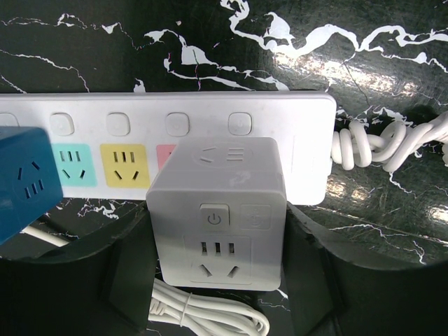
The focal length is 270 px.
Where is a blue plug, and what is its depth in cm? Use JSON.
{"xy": [30, 185], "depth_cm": 17.9}
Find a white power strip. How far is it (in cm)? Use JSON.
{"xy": [113, 139], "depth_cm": 19.2}
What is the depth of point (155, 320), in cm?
26.2
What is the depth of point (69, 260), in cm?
6.2
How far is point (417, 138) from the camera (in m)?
0.170
